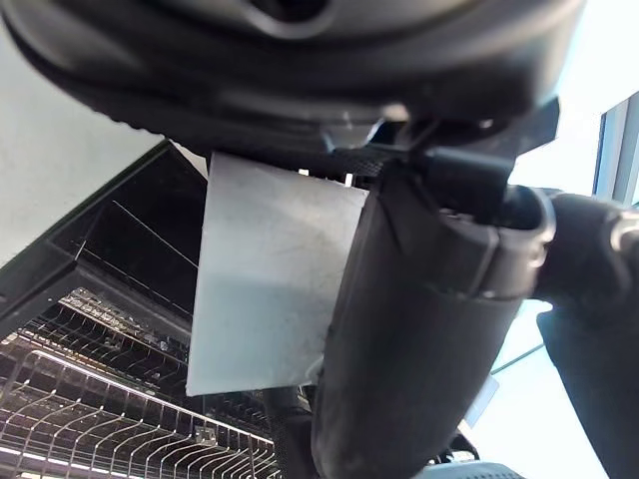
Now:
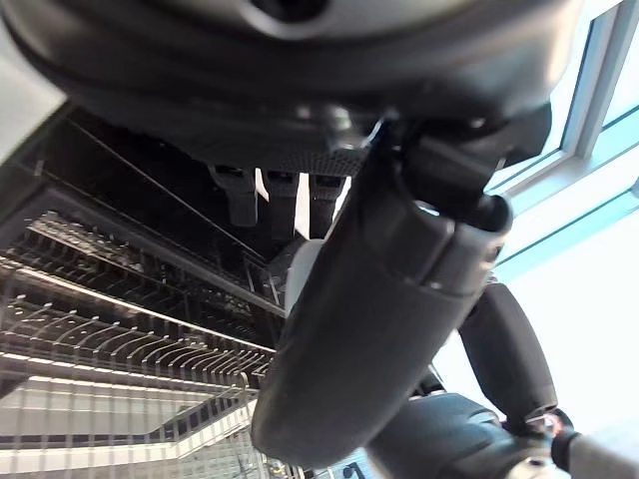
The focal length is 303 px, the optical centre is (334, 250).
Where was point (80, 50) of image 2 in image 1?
on the gripper
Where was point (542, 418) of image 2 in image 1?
out of view
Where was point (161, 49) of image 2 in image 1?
on the gripper
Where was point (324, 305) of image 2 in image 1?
on the gripper
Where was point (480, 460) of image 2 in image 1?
out of view
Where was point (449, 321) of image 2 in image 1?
on the gripper
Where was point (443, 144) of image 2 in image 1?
on the gripper
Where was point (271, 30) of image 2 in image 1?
on the gripper
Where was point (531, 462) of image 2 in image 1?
out of view
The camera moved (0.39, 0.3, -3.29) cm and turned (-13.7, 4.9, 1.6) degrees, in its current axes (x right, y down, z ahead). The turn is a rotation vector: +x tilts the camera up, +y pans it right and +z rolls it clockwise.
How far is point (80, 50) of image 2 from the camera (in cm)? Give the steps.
In image 1: it moves with the camera, so can't triangulate
Estimated depth ≈ 4.2 cm
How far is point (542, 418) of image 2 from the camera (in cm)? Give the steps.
In image 1: out of view, so can't triangulate
Estimated depth ≈ 14.8 cm
